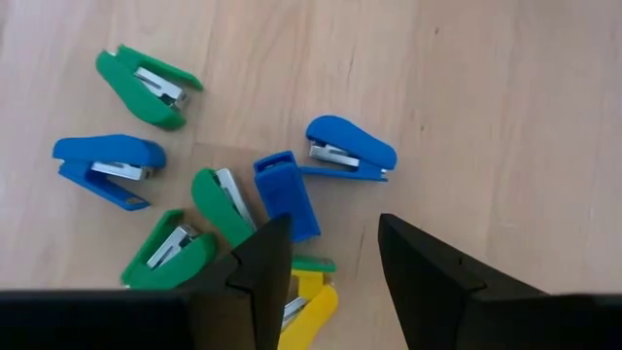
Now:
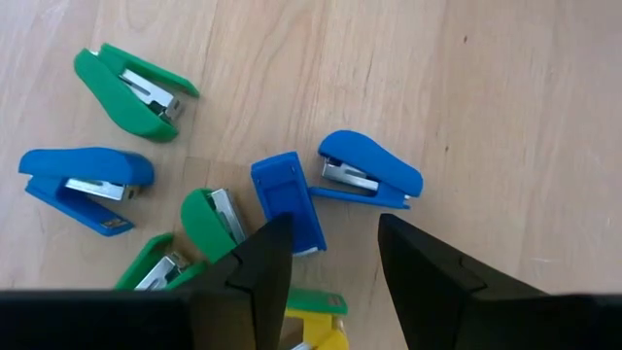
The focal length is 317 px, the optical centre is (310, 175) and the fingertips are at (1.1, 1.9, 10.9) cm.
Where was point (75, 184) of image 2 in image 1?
[100, 167]
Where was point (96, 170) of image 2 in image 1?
[118, 155]
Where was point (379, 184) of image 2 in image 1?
[359, 160]
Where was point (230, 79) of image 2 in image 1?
[230, 72]
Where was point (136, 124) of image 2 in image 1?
[150, 114]
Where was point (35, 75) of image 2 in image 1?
[61, 72]
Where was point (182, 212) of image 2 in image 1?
[192, 189]
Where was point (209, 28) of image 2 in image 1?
[209, 30]
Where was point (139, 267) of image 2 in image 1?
[157, 236]
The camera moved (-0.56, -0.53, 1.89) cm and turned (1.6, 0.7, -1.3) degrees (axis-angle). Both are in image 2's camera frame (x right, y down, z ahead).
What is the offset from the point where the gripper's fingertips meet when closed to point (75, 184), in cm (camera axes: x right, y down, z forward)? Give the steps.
Match in image 1: (100, 167)
Lens distortion: small
Without the rotation = (100, 167) rotated by (-1.6, -0.7, 1.3) degrees = (95, 171)
Disparity in x = 95 - 75 = 20 px
Pixels from centre = 95 - 310 = -215 px
Depth = (focal length · move right - pixels from centre · move ahead) / disparity = (317 · (-0.56) - (-215) · 1.89) / 20 = (-177.52 - (-406.35)) / 20 = 228.83 / 20 = 11.4 cm
Right of the camera = (x - centre x) · depth / focal length = (75 - 310) · 11.4 / 317 = -8.5 cm
Down from the camera = (y - centre y) · depth / focal length = (184 - 175) · 11.4 / 317 = 0.3 cm
From the fingertips = (right, down, depth) - fingertips = (-8.5, 0.3, 11.4) - (1.1, 1.9, 10.9) = (-9.6, -1.6, 0.5) cm
Between the fingers? no
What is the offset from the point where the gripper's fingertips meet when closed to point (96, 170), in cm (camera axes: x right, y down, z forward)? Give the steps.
Match in image 1: (118, 155)
Lens distortion: small
Without the rotation = (118, 155) rotated by (-1.6, -0.7, 1.3) degrees = (113, 159)
Disparity in x = 113 - 96 = 17 px
Pixels from centre = 113 - 310 = -197 px
Depth = (focal length · move right - pixels from centre · move ahead) / disparity = (317 · (-0.56) - (-197) · 1.89) / 17 = (-177.52 - (-372.33)) / 17 = 194.81 / 17 = 11.5 cm
Right of the camera = (x - centre x) · depth / focal length = (96 - 310) · 11.5 / 317 = -7.8 cm
Down from the camera = (y - centre y) · depth / focal length = (170 - 175) · 11.5 / 317 = -0.2 cm
From the fingertips = (right, down, depth) - fingertips = (-7.8, -0.2, 11.5) - (1.1, 1.9, 10.9) = (-8.9, -2.1, 0.6) cm
Between the fingers? no
